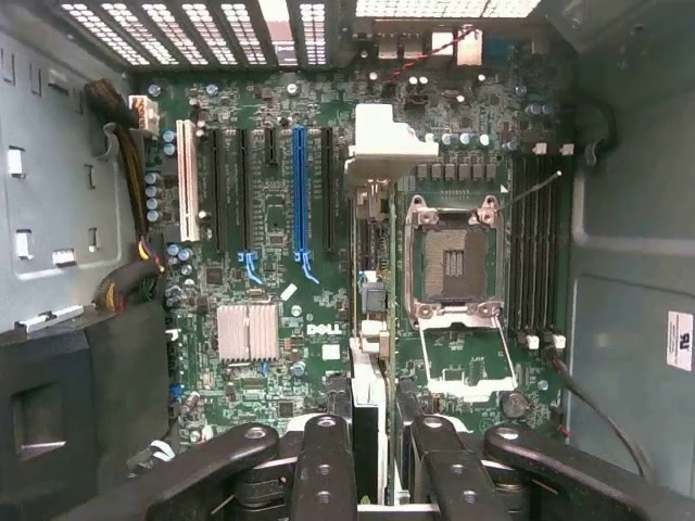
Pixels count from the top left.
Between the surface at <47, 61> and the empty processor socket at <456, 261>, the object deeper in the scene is the empty processor socket at <456, 261>.
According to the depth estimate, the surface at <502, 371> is 34.0 centimeters from the camera.
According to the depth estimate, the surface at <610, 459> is 28.4 centimeters from the camera.
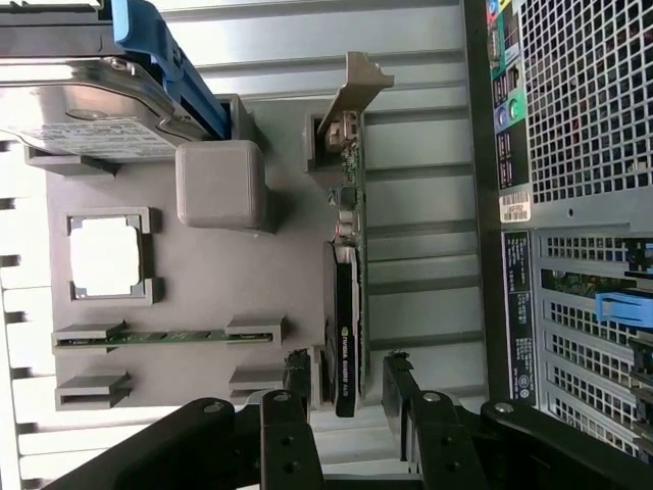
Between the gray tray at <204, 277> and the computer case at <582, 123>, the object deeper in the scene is the gray tray.
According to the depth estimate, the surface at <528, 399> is 27.0 centimeters from the camera.
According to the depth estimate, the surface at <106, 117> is 17.0 centimeters from the camera.
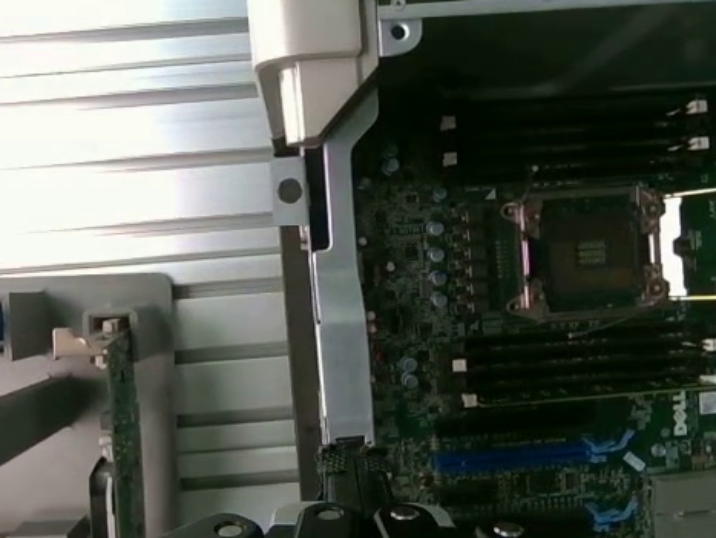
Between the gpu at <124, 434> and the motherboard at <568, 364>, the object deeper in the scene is the motherboard.
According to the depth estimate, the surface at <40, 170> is 35.9 centimeters from the camera.
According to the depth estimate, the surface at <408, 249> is 35.3 centimeters from the camera.
